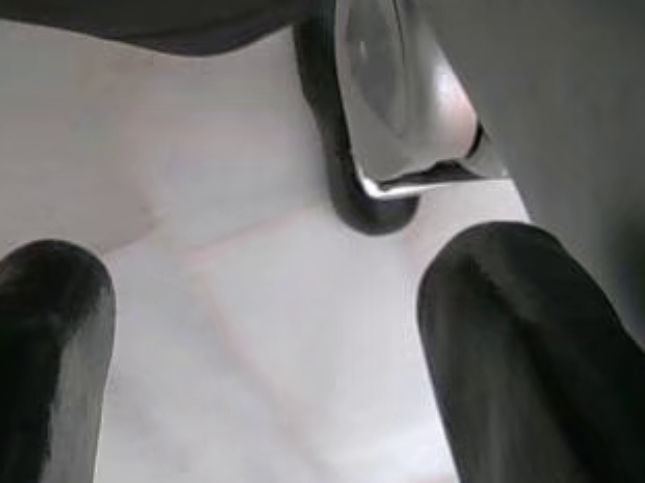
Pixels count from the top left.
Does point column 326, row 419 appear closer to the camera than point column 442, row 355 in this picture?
nope
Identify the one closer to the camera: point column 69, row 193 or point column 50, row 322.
point column 50, row 322
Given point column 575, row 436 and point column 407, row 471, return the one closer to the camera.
point column 575, row 436
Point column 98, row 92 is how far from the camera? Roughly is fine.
roughly 22 inches
